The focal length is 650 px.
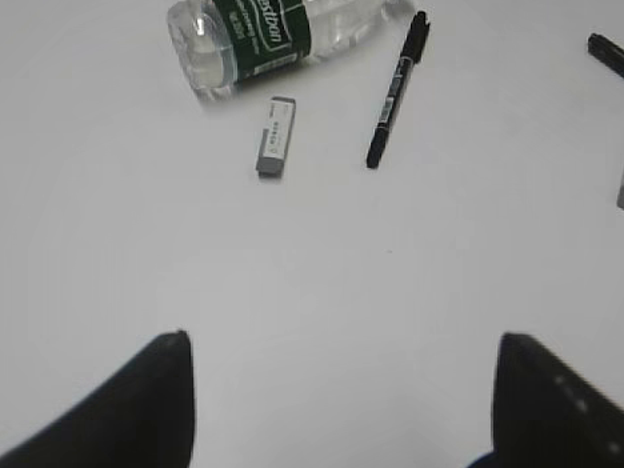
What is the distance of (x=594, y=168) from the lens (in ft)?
1.369

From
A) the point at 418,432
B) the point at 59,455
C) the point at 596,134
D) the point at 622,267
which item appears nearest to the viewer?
the point at 59,455

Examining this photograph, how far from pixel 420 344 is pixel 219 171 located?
0.162 metres

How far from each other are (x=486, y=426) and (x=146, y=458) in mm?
276

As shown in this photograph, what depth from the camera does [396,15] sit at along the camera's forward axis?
0.479m

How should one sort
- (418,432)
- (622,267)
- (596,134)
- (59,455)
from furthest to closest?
(596,134), (622,267), (418,432), (59,455)

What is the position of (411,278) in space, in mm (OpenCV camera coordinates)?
(57, 25, 377)

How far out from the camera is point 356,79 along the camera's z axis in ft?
1.471

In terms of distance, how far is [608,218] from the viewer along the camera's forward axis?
40.0cm

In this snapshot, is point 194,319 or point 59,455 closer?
point 59,455

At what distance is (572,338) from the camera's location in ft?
1.190

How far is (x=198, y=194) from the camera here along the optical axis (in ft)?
1.317

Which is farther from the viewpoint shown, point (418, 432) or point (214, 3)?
point (214, 3)

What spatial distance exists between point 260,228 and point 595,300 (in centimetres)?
19.7

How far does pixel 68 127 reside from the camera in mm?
424

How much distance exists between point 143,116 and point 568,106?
28.5 cm

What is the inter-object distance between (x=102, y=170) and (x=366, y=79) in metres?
0.184

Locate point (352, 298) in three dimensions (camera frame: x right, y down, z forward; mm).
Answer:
(23, 36, 371)

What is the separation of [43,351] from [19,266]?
0.055 m

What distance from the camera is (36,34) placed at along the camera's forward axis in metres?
0.462

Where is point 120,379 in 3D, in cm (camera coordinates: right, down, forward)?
(-2.8, 2.2, 10.0)

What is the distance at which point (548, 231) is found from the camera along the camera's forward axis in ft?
1.293

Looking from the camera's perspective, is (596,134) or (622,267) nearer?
(622,267)
